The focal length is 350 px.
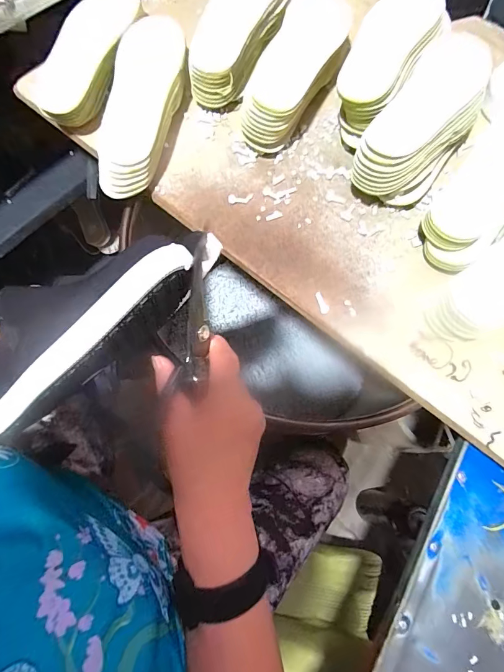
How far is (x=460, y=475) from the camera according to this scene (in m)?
0.417

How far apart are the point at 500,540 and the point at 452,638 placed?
0.117 m

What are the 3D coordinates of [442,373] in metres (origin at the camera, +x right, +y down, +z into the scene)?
(0.220, 0.043, 0.404)

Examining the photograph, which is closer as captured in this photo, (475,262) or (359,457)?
(475,262)

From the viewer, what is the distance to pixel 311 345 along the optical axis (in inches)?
35.27

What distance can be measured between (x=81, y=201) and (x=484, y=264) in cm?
71.8

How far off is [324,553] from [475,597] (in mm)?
427

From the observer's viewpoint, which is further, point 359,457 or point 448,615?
point 359,457

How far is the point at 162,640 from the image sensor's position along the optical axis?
0.214 metres

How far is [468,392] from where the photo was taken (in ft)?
1.316

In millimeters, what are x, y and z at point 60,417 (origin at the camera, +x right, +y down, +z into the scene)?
(-241, 103, 436)

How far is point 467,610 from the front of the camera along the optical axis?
0.377m

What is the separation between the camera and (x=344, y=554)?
0.776m

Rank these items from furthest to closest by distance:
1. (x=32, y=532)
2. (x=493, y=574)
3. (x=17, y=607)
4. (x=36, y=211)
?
1. (x=36, y=211)
2. (x=493, y=574)
3. (x=32, y=532)
4. (x=17, y=607)

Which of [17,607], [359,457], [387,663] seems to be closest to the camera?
[17,607]

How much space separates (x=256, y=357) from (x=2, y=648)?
687mm

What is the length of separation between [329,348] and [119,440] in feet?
1.883

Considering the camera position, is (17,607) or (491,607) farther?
(491,607)

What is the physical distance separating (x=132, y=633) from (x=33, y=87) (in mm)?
672

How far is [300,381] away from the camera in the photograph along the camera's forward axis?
2.812ft

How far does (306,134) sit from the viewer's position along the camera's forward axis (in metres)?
0.494

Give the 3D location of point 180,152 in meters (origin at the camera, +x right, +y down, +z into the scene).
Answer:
(-0.100, -0.255, 0.487)

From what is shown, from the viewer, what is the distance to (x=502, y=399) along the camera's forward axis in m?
0.400
